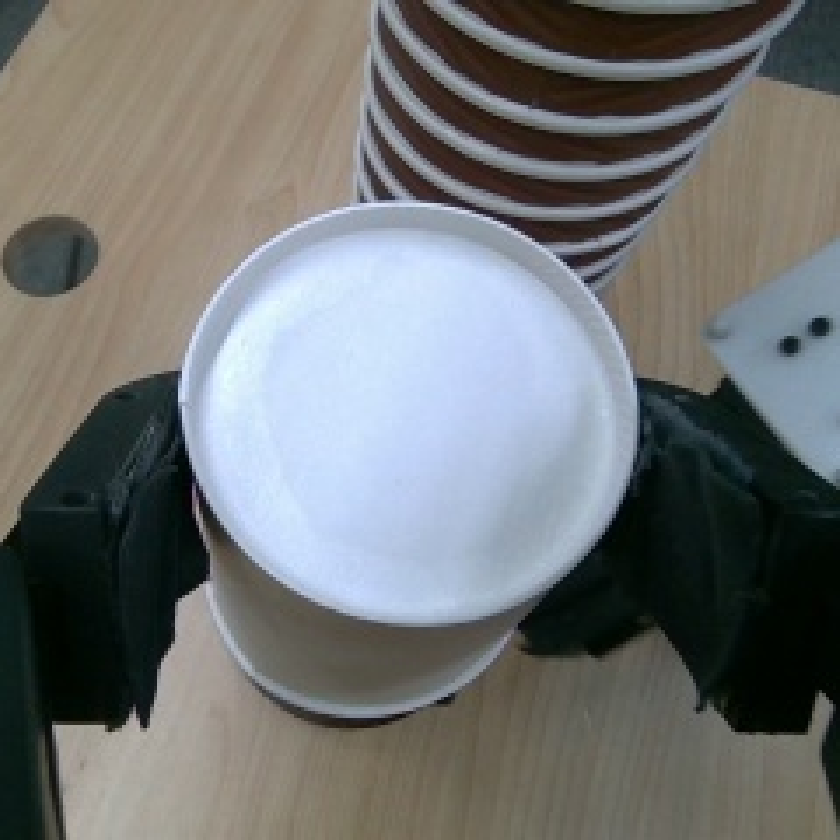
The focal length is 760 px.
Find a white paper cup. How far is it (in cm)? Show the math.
Location: (407, 397)
Edges: (200, 487), (636, 419)
Span in the image = √((636 − 200)² + (487 − 419)²) = 441 px
Physical span ≈ 5.1 cm
Depth = focal length × physical span / span in the image = 760 × 5.1 / 441 = 8.8 cm
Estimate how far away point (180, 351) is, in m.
0.37
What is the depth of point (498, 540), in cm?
8.3
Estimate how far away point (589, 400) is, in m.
0.09
